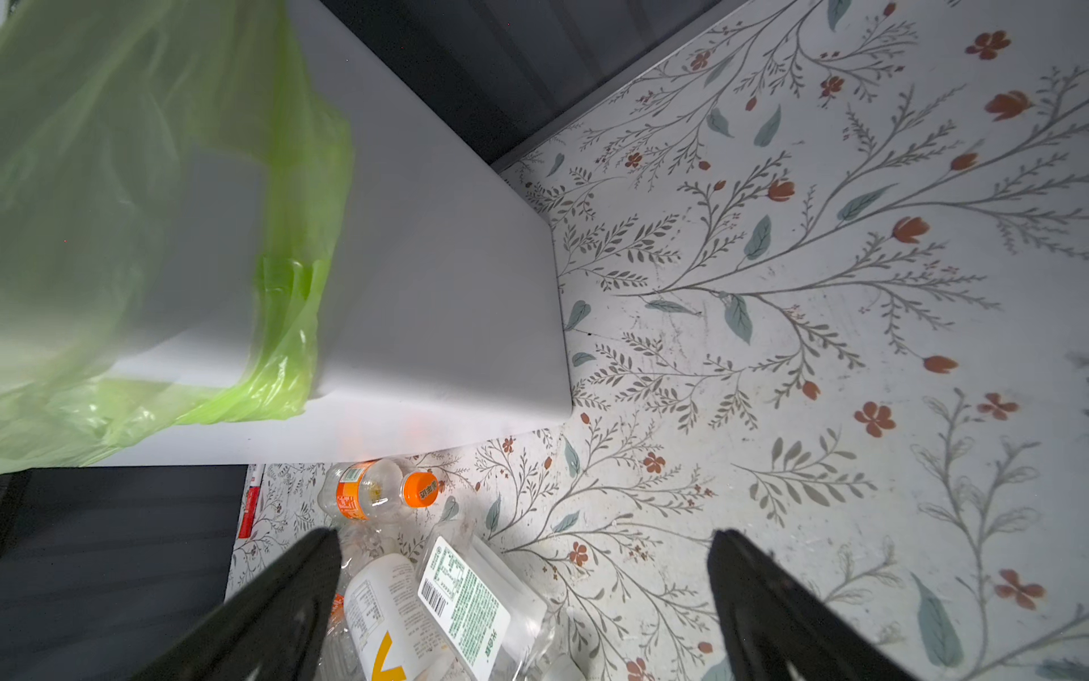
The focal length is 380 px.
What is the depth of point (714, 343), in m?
0.271
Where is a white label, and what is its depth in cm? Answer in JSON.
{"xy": [459, 599], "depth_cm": 30.4}
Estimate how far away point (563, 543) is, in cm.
30.4
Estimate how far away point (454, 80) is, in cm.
40.9
